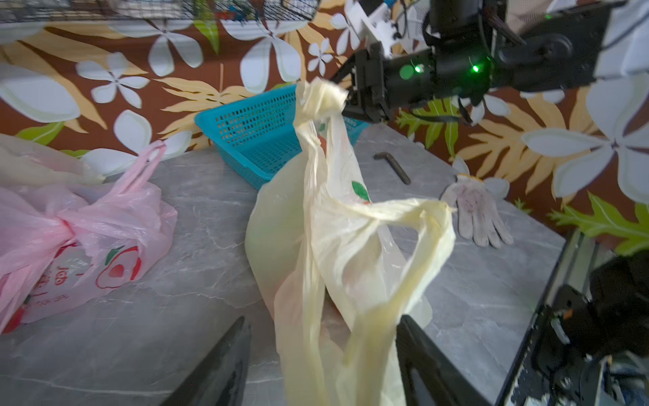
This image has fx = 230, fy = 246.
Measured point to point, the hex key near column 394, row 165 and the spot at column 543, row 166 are 13.9 inches apart.
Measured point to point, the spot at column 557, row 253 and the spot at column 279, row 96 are 29.4 inches apart.
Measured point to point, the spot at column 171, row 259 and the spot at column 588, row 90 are 33.4 inches apart.
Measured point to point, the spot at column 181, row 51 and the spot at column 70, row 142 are 10.6 inches apart.
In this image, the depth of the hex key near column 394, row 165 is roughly 24.6 inches.
